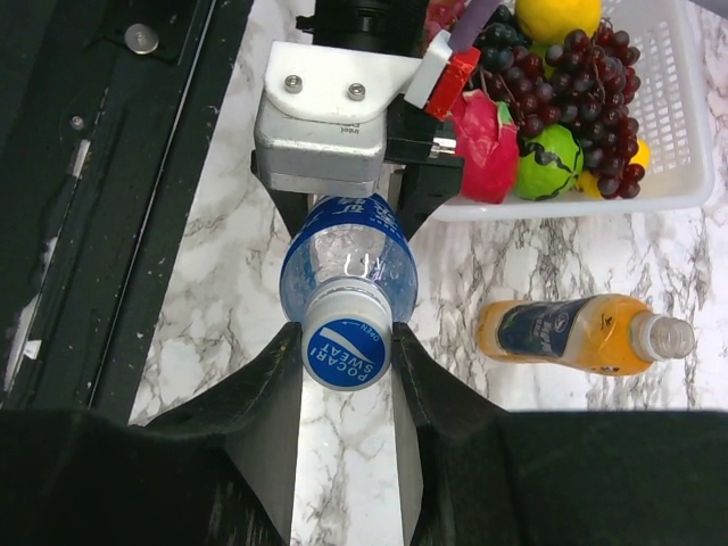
Q1. camera to the spot at (247, 290) distance pls
a: 43 cm
b: 64 cm
A1. a: 43 cm

Q2. From this vantage point, how far off is the spot at (47, 216)?
a: 58 cm
b: 26 cm
c: 39 cm
A2. c: 39 cm

Q3. Could you estimate how far the spot at (35, 358) is from the camera?
a: 26 cm
b: 56 cm
c: 81 cm
d: 38 cm
A3. d: 38 cm

Q4. How much farther off is the spot at (645, 200) than the spot at (551, 444)?
a: 40 cm
b: 87 cm
c: 19 cm
A4. a: 40 cm

Q5. What's nearer the camera in this picture, the spot at (295, 400) or the spot at (203, 229)?
a: the spot at (203, 229)
b: the spot at (295, 400)
A5. b: the spot at (295, 400)

Q6. How far do you reckon the spot at (203, 229) is from the spot at (47, 216)?
a: 28 cm
b: 41 cm
c: 19 cm
d: 13 cm
A6. d: 13 cm

